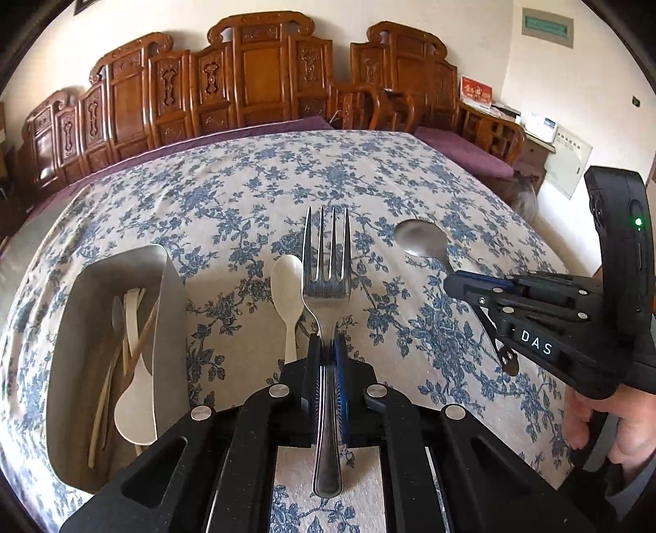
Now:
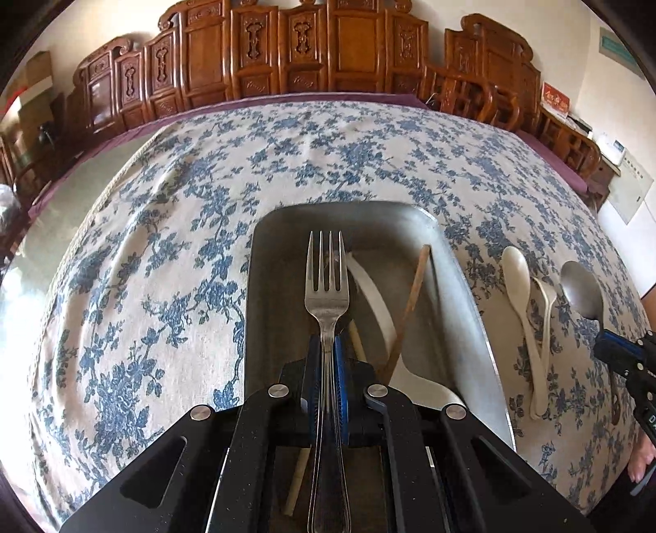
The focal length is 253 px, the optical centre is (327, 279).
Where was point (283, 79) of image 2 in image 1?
[196, 121]
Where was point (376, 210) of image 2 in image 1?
[139, 255]
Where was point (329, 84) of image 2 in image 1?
[238, 120]
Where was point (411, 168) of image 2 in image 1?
[235, 199]
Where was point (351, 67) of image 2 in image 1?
[257, 100]
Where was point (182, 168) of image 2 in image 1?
[80, 231]
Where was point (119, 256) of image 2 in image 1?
[38, 305]
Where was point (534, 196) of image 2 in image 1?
[391, 191]
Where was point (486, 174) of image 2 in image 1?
[325, 183]
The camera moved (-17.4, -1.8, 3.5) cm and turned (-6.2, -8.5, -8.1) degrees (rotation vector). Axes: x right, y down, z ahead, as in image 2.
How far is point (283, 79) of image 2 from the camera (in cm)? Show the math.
Same point in image 1: (196, 121)
Lens distortion: too large to triangulate
Depth by eye ≈ 86.5 cm
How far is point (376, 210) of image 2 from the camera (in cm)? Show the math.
Same point in image 1: (139, 255)
Lens distortion: too large to triangulate
Depth by eye ≈ 17.1 cm
